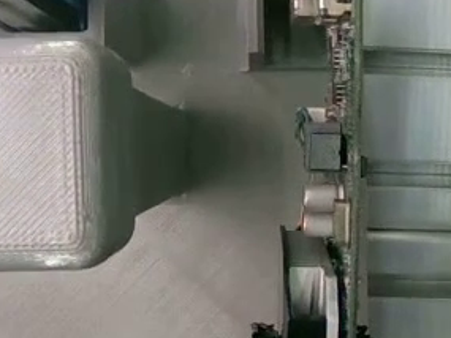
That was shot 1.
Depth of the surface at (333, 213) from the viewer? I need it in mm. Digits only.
139

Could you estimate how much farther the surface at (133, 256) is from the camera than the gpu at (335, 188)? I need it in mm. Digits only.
78

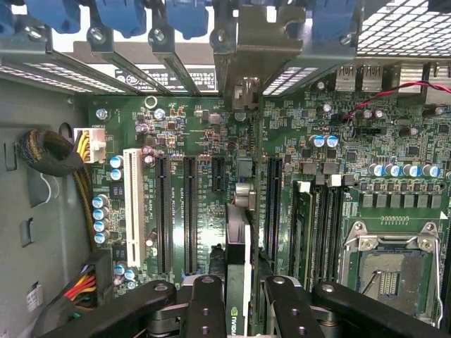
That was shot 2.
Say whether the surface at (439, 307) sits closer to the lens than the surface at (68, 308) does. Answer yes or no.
No.

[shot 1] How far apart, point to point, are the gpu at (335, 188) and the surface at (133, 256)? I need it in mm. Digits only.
100

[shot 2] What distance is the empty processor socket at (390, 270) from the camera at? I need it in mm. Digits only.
216

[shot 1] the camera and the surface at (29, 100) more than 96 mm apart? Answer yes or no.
No.

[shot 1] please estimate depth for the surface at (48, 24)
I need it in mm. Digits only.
177

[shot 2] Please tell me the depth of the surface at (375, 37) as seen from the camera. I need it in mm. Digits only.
128

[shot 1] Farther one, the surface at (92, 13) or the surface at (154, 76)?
surface at (154, 76)

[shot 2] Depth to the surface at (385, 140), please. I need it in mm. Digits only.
203

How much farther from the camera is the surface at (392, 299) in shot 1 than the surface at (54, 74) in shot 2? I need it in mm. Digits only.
94

